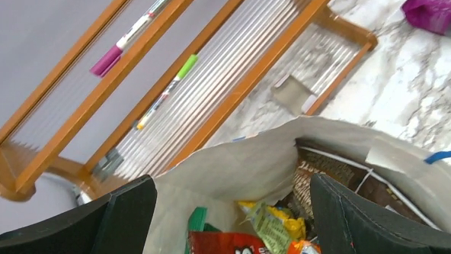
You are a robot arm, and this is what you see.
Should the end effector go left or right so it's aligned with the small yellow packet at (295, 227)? Right, as far as I can tell.
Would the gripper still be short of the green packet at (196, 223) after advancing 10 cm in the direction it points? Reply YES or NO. NO
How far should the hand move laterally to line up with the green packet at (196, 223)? Close to 4.8 cm left.
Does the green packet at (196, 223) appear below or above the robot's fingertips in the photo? The green packet at (196, 223) appears below the robot's fingertips in the photo.
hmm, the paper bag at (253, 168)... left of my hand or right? Right.
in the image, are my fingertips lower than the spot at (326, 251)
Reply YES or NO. NO.
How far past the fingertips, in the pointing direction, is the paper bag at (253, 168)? 11.5 cm ahead.
